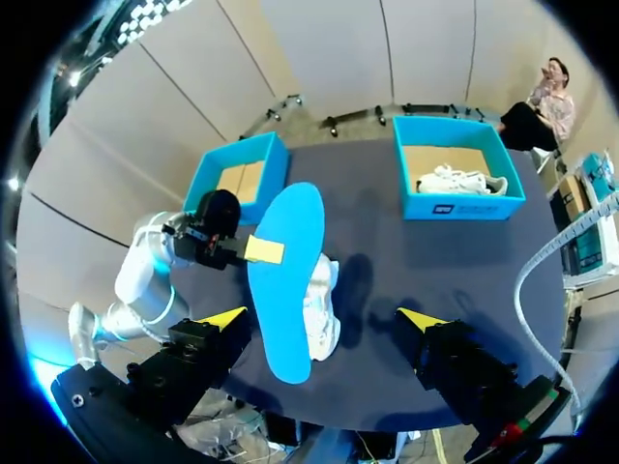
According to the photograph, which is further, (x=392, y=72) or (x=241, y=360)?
(x=392, y=72)

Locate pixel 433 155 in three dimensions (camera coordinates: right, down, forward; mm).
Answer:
(387, -290, 598)

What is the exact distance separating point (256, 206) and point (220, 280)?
327 millimetres

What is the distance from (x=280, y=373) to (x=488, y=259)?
601 millimetres

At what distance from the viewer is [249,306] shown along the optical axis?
602 millimetres

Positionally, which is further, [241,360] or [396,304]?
[241,360]

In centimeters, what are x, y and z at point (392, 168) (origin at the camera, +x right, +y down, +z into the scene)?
(23.0, -23.2, 62.9)

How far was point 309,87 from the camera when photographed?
55.52 inches

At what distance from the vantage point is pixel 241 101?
175.3 centimetres

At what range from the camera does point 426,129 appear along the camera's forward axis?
544 mm

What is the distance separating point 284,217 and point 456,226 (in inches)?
20.40

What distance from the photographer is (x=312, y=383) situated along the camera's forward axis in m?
0.474

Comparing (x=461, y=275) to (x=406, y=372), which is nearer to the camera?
(x=406, y=372)

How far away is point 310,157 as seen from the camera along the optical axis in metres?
0.736

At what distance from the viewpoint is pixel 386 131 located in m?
1.670

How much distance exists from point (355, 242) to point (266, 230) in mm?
382

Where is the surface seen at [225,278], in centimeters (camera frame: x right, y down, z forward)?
(-34.9, 14.8, 66.1)

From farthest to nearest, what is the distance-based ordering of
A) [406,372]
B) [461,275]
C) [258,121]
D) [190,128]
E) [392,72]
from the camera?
1. [258,121]
2. [190,128]
3. [392,72]
4. [461,275]
5. [406,372]

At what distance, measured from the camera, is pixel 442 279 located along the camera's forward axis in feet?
1.574

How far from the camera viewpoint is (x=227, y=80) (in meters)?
1.453

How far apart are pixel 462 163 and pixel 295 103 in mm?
2297

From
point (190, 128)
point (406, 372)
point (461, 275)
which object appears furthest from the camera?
point (190, 128)

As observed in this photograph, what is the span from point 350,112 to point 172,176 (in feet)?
6.045
